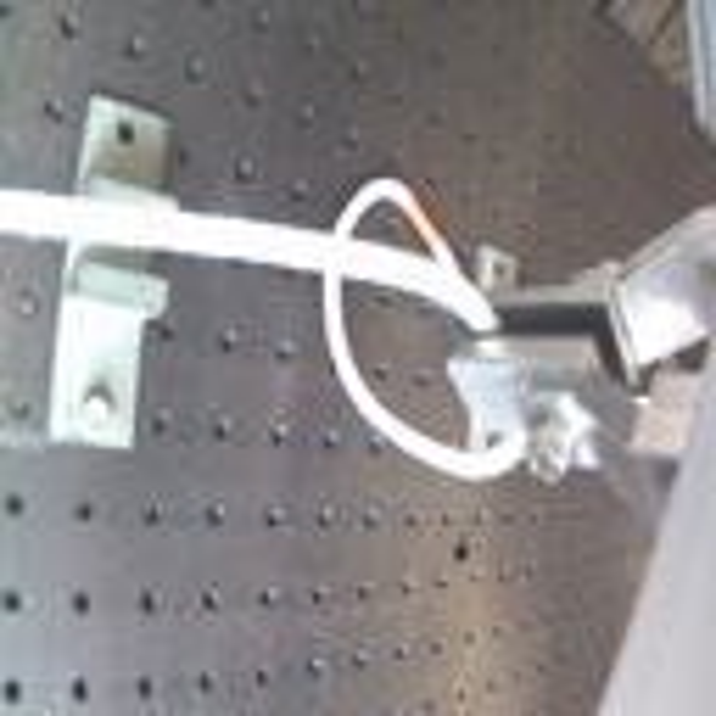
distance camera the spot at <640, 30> 0.897 m
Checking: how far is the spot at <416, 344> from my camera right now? 0.283 m
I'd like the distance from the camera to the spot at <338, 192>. 0.256 m
